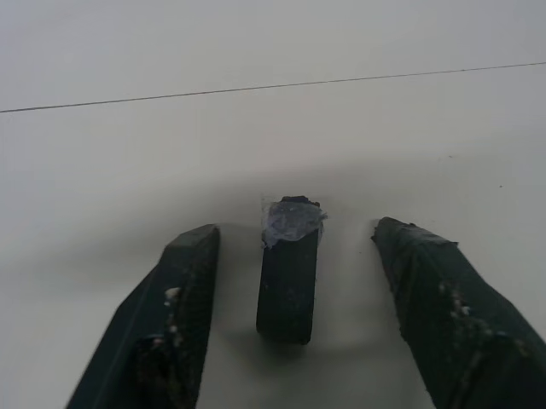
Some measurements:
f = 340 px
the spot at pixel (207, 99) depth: 119 millimeters
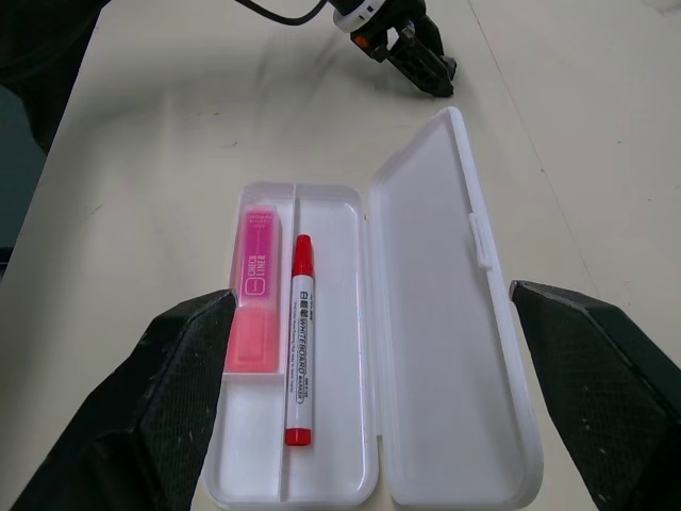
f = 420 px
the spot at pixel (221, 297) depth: 95 millimeters
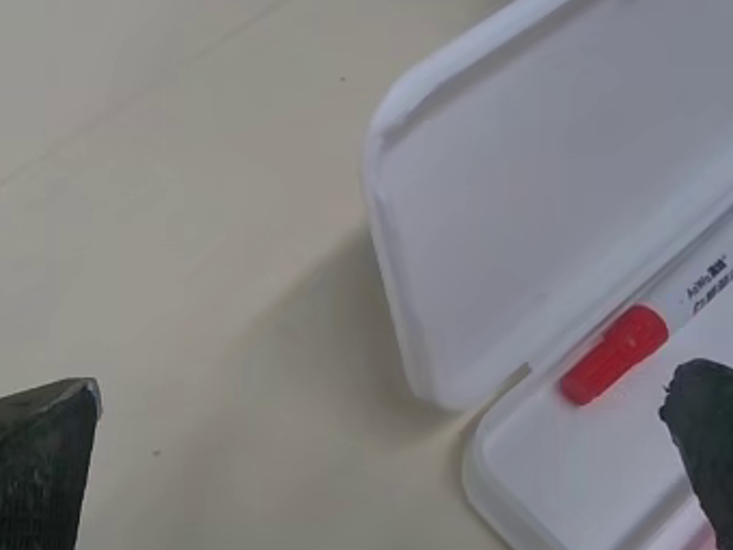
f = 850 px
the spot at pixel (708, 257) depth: 253 millimeters
